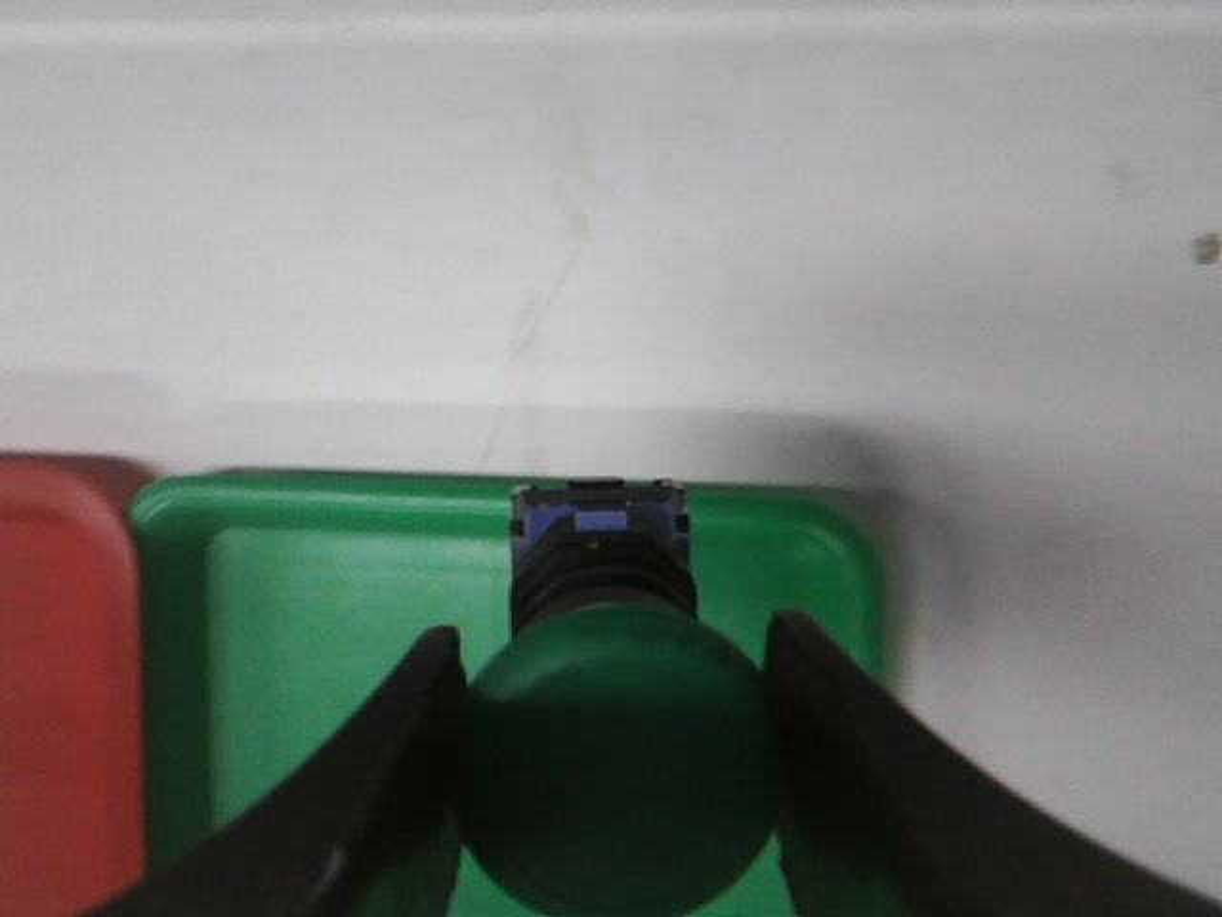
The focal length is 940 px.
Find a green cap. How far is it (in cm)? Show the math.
Pixel: (621, 788)
Endpoints: (461, 760), (776, 760)
Span in pixels = 776 - 461 = 315 px
Actual span ≈ 3.3 cm
Depth = focal length × actual span / span in pixels = 940 × 3.3 / 315 = 9.8 cm
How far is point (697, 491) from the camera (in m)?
0.297
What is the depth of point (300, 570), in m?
0.333
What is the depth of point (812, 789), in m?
0.093
